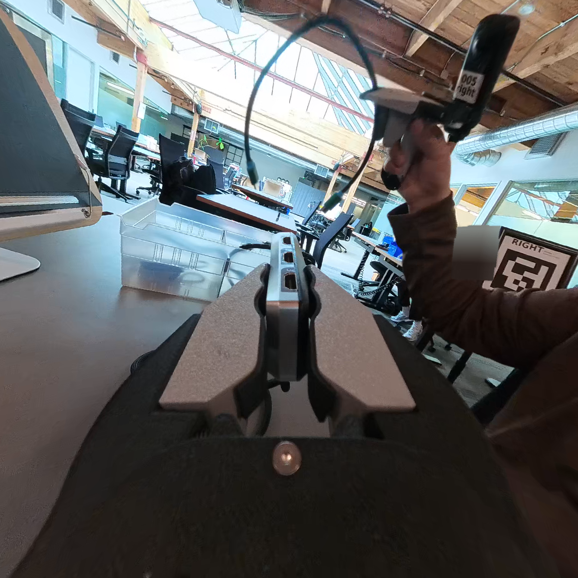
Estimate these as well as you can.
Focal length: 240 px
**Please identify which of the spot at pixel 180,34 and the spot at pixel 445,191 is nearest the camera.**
The spot at pixel 445,191

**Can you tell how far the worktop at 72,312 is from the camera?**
About 0.27 m

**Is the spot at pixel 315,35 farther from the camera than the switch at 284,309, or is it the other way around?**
The spot at pixel 315,35

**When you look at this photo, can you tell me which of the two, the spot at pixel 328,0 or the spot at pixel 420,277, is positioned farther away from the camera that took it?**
The spot at pixel 328,0

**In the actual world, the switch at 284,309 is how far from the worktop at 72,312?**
About 0.29 m

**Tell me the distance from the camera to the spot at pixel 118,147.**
About 3.11 m

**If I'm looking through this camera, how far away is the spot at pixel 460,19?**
About 2.88 m

